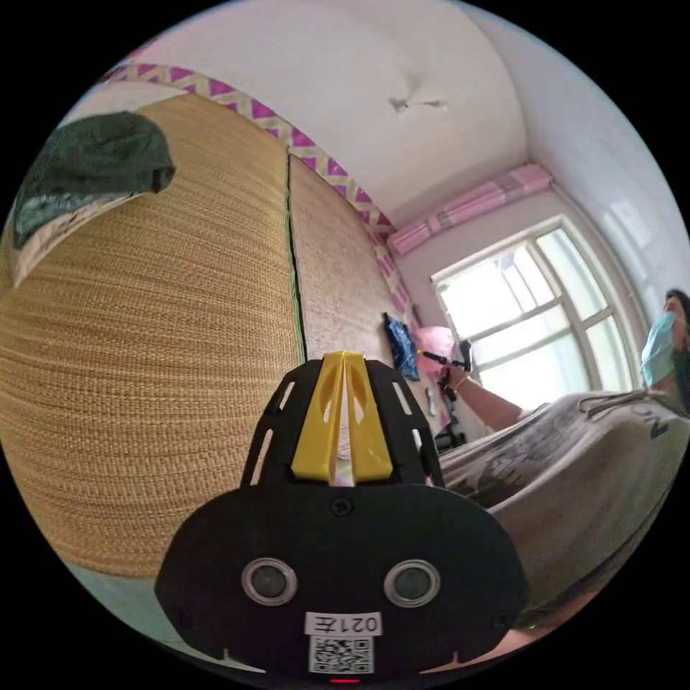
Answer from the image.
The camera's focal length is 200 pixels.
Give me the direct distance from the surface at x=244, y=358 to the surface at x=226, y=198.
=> ~58.3 centimetres
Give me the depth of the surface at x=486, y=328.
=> ~186.0 centimetres
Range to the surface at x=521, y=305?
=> ~164.0 centimetres
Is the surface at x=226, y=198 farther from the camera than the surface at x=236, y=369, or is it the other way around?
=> the surface at x=226, y=198
